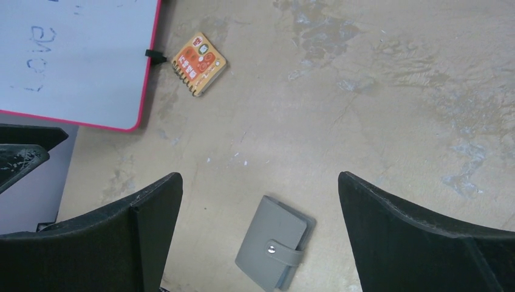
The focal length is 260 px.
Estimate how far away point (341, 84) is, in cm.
35.7
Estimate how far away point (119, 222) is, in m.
0.084
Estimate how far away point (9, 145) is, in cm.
19.2
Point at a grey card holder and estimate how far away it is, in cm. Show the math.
Position in the image: (271, 253)
Edges: (246, 234), (301, 259)
Apparent span = sqrt((301 - 246)^2 + (259 - 234)^2) = 60 px
Real span: about 8.3 cm
Distance from the camera = focal length * real span / apparent span = 260 * 8.3 / 60 = 36.0 cm
